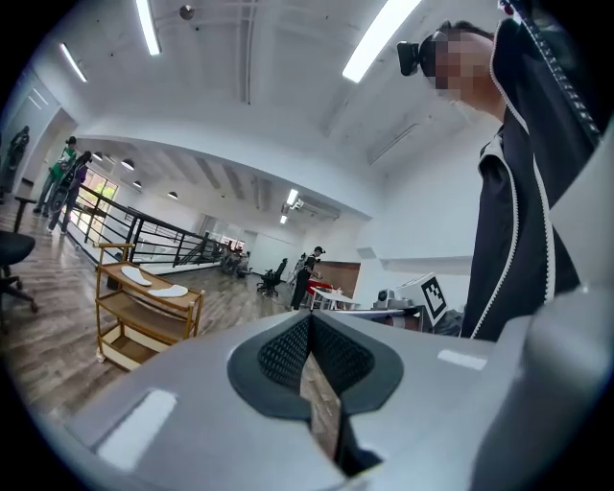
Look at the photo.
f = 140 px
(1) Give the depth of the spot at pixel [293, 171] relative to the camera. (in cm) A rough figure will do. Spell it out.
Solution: one hundred ninety-six centimetres
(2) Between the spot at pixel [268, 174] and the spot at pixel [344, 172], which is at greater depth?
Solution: the spot at pixel [344, 172]
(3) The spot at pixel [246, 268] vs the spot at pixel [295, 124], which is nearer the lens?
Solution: the spot at pixel [295, 124]
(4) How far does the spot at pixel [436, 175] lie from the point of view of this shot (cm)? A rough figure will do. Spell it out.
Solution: one hundred thirty-nine centimetres
